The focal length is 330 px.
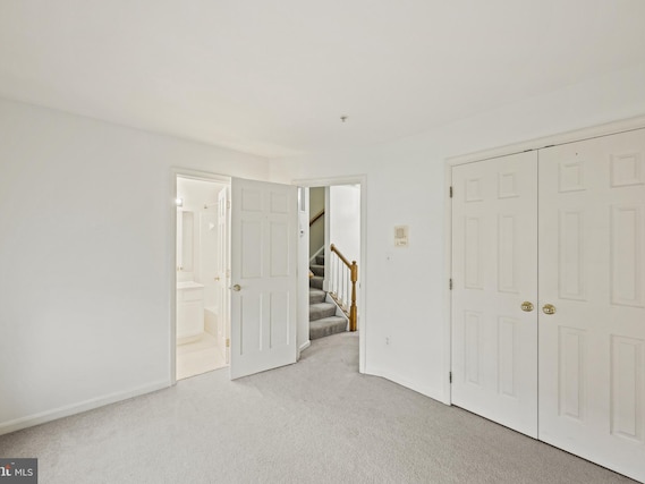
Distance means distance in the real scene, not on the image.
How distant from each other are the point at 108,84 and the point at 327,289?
4.34 meters

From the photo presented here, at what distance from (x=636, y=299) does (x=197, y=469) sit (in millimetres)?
2840

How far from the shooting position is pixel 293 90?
7.34 feet

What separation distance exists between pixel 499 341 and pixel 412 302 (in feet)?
2.69

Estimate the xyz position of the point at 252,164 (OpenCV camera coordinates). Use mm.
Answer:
(-835, -914, 3872)

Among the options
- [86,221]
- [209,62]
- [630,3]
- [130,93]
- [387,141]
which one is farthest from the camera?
[387,141]

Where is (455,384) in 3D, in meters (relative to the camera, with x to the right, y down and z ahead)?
(1.15, 1.23, 2.82)

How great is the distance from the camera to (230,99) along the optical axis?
2376mm

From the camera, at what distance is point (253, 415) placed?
8.62ft

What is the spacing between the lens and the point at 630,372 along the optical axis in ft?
6.44

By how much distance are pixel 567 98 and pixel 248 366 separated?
354 centimetres

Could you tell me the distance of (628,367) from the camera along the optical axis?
1973 mm

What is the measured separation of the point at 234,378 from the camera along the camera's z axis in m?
3.31

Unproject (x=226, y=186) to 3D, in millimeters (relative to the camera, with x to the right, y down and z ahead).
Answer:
(-1107, -637, 3744)

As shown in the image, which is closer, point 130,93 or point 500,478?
point 500,478

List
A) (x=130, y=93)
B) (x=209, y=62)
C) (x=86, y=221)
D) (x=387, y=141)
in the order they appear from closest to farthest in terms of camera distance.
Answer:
1. (x=209, y=62)
2. (x=130, y=93)
3. (x=86, y=221)
4. (x=387, y=141)

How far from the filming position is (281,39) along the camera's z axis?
1.68m

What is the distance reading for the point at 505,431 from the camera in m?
2.43

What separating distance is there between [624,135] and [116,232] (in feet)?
12.4

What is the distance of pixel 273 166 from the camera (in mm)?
4042

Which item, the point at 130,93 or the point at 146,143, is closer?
the point at 130,93

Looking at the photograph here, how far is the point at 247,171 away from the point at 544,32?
2.97 meters

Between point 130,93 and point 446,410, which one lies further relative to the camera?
point 446,410
